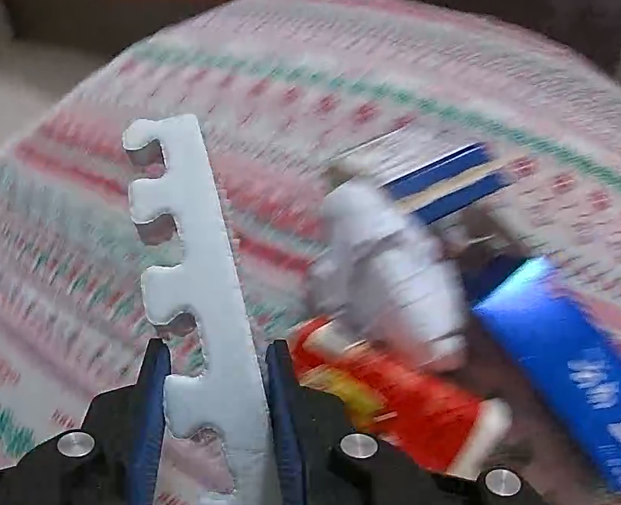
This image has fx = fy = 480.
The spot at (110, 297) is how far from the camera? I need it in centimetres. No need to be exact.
25 centimetres
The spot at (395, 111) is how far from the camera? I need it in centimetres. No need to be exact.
33 centimetres
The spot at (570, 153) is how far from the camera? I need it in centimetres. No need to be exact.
30 centimetres
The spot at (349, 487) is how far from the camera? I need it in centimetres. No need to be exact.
8 centimetres
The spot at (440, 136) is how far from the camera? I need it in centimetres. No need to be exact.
31 centimetres
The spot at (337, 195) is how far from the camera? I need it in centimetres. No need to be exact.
23 centimetres
